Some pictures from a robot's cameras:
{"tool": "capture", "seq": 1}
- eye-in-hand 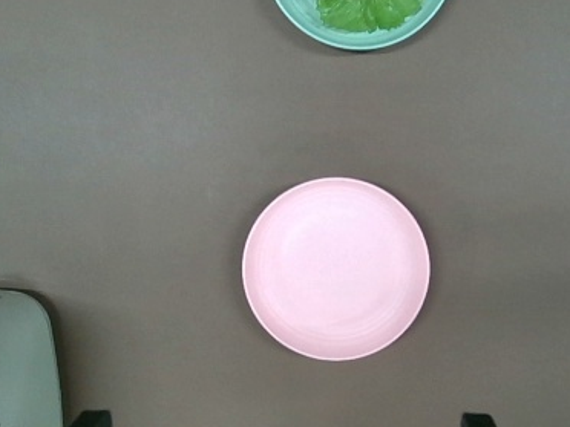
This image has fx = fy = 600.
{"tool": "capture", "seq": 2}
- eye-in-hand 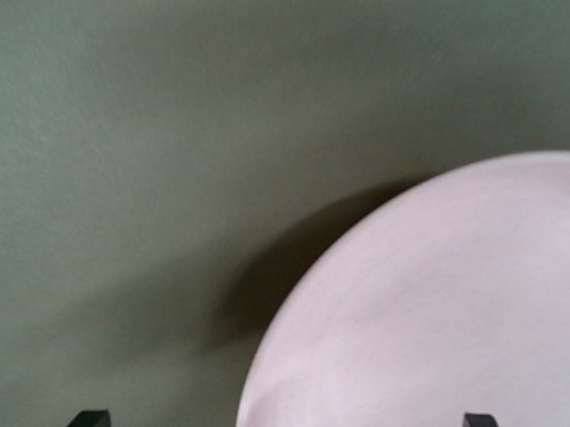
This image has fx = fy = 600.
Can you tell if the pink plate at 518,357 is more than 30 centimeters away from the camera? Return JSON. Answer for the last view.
{"value": false}
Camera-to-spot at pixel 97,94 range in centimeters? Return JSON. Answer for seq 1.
{"value_cm": 65.6}
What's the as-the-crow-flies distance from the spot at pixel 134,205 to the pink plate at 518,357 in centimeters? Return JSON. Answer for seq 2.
{"value_cm": 16.0}
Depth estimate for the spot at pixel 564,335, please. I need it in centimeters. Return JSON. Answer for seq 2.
{"value_cm": 23.4}
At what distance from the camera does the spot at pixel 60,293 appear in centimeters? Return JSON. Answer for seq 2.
{"value_cm": 20.6}
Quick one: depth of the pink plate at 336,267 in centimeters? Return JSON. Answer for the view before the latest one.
{"value_cm": 65.7}
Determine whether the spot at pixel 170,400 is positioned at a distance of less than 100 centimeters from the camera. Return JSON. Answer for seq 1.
{"value": true}
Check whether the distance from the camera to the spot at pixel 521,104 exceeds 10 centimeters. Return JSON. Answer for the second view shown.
{"value": true}
